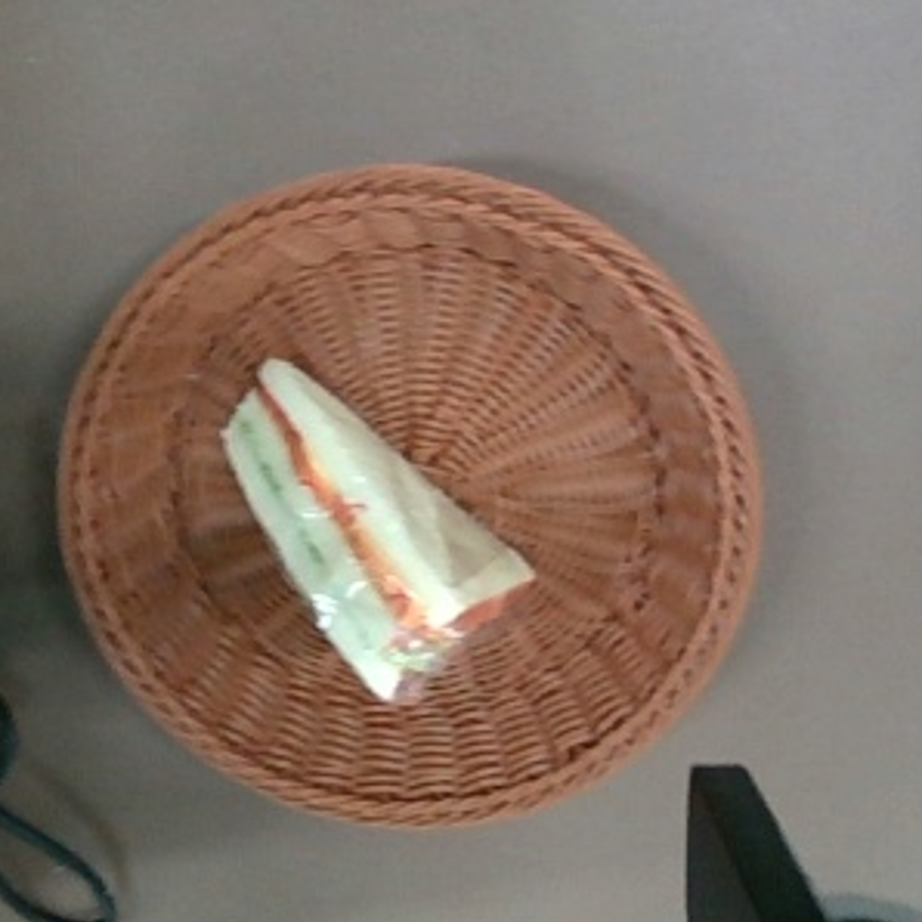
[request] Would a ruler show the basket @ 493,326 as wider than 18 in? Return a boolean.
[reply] false
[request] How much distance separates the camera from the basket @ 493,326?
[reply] 20.5 in
